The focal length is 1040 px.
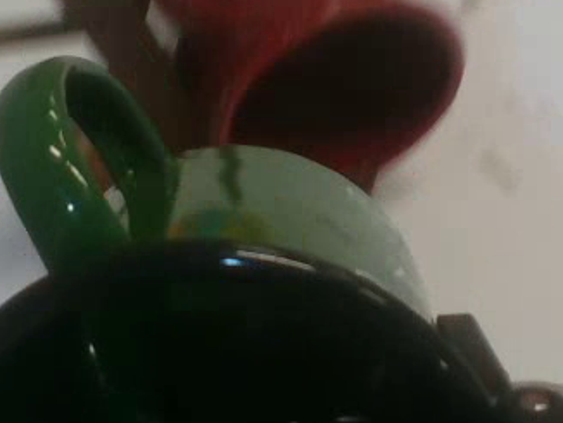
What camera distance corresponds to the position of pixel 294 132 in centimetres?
45.6

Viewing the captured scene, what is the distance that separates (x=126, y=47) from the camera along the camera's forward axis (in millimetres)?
351

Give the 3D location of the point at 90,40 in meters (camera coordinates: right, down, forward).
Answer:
(-0.063, -0.056, 0.341)

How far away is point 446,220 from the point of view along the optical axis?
47.1 cm

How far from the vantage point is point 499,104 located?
491 millimetres

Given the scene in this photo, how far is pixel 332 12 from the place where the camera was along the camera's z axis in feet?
1.166

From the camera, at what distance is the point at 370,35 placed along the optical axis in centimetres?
44.0

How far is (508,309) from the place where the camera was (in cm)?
44.8

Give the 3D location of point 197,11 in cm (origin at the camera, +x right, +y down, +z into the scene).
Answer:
(-2.9, -7.0, 36.0)

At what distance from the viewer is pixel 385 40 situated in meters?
0.431

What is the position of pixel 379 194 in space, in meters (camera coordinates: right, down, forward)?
(0.045, -0.008, 0.485)

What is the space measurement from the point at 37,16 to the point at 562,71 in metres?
0.279

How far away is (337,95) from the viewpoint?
463 mm

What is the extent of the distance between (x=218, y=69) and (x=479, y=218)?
0.157m
